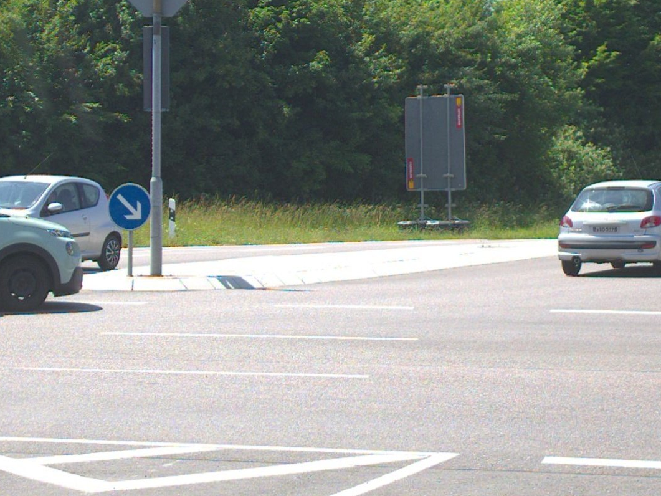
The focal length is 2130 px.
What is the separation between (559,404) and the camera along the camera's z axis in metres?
15.1

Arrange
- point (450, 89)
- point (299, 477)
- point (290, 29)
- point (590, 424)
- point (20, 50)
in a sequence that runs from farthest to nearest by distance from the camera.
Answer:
point (450, 89) > point (290, 29) > point (20, 50) > point (590, 424) > point (299, 477)

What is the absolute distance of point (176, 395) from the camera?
15.3m

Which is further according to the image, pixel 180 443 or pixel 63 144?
pixel 63 144

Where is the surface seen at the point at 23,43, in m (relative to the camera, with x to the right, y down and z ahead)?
(-8.44, -5.60, 58.58)

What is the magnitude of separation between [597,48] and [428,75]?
27.3 ft

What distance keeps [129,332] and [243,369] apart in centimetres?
366

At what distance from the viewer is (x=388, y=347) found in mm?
19258

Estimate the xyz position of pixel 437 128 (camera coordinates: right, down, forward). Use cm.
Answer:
(313, -347, 6264)

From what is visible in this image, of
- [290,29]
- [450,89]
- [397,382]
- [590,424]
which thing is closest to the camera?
[590,424]

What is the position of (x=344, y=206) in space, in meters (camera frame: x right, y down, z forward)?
(0.39, -1.12, 58.37)

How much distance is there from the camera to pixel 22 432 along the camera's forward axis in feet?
43.5

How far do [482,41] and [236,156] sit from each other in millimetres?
12436

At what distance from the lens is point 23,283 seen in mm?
22996

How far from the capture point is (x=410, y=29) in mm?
67404

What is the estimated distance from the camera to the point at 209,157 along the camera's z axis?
63.5 m

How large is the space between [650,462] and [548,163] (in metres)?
65.8

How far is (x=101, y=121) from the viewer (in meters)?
59.9

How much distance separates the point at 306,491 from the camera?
11080 millimetres

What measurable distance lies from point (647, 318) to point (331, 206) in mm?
35903

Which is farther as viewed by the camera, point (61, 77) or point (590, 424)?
point (61, 77)

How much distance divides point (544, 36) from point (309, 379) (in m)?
57.0
